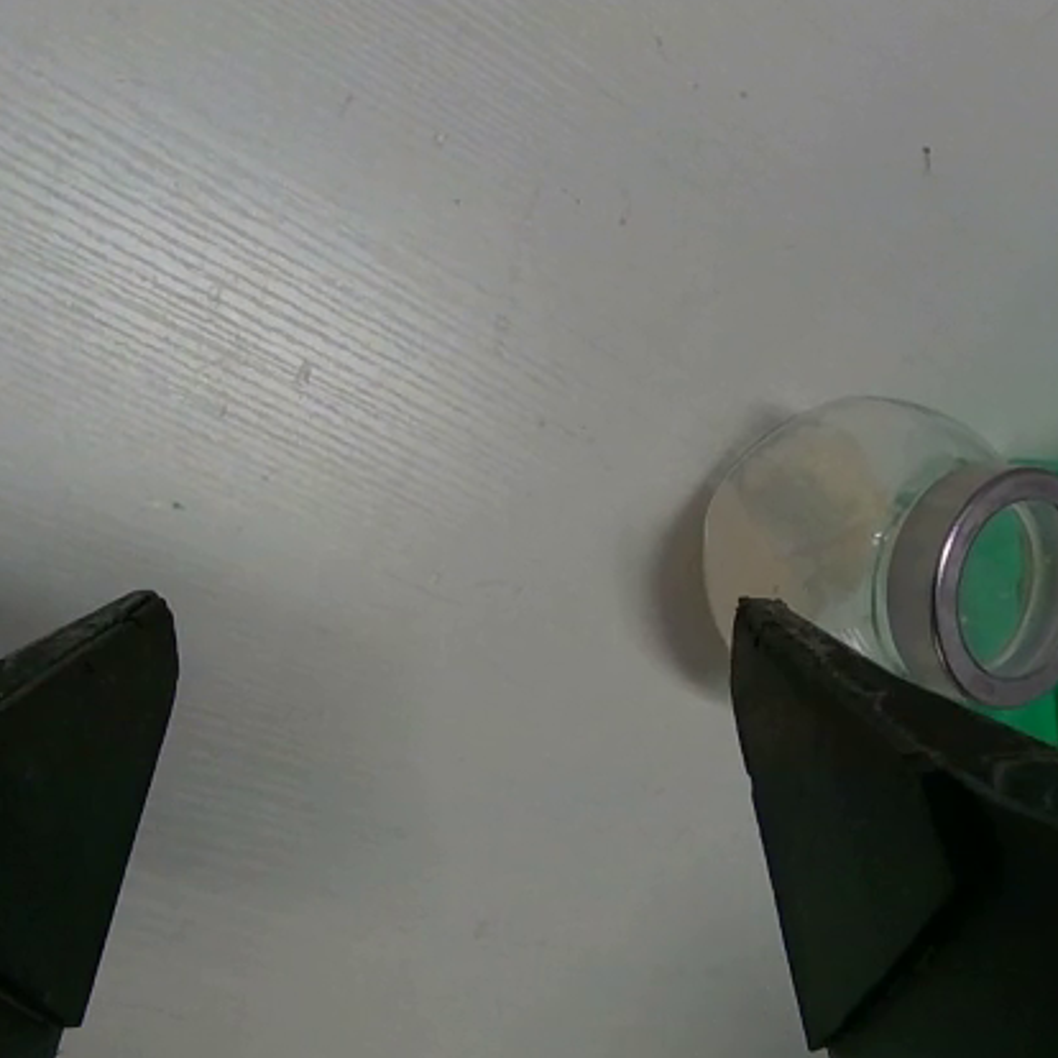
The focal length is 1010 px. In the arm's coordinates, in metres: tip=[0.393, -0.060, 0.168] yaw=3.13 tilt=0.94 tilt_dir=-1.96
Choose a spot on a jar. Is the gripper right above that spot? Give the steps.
Jar: at (944, 558)
Where the gripper would land: (227, 544)
Gap right in the image: about 0.164 m
Gap up in the image: about -0.001 m
Image right, in the arm's axes = (cos(yaw), sin(yaw)) = (cos(3.13), sin(3.13)) = (-1.000, 0.012)
Image up, in the arm's axes = (-sin(yaw), cos(yaw)) = (-0.012, -1.000)
Move = gap right * image right + gap up * image up = 0.164 * (-1.000, 0.012) + (-0.001) * (-0.012, -1.000) = (-0.164, 0.003) m
Goal = tip + move = (0.393, -0.060) + (-0.164, 0.003) = (0.229, -0.057) m
Distance to move = sqrt((-0.164)^2 + 0.003^2) = 0.164 m
Lined up (within 0.02 m)? 0.164 >= 0.02, so no
